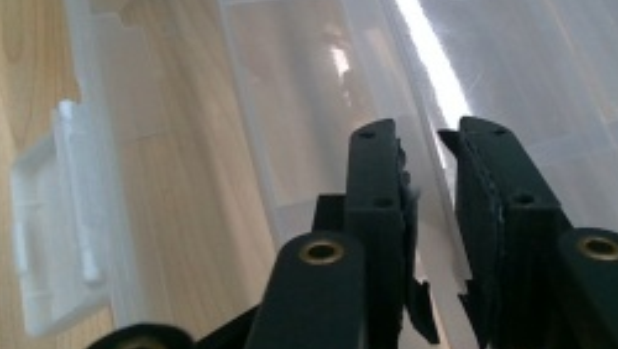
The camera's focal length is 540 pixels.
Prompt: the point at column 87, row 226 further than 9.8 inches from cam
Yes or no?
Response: No

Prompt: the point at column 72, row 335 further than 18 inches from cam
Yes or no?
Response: No

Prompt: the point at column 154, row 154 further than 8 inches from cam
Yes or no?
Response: Yes

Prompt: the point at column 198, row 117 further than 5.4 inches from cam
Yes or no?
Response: Yes

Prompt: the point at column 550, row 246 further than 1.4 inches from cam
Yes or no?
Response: Yes

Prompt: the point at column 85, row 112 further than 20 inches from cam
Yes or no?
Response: No

